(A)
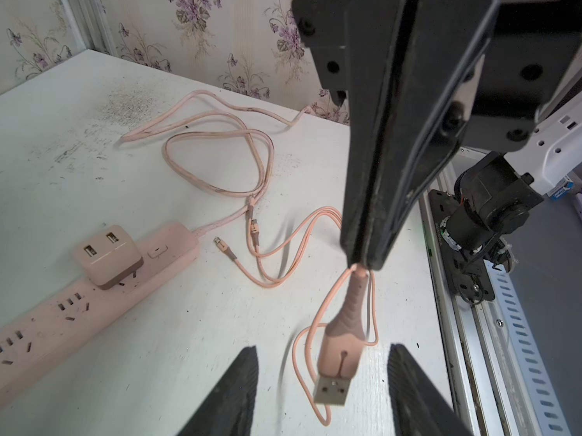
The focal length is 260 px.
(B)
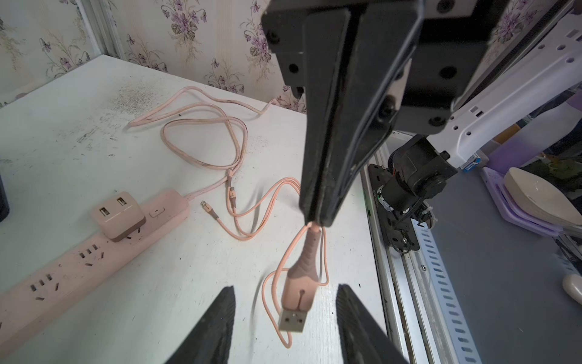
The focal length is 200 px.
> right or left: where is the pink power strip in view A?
left
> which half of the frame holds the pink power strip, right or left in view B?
left
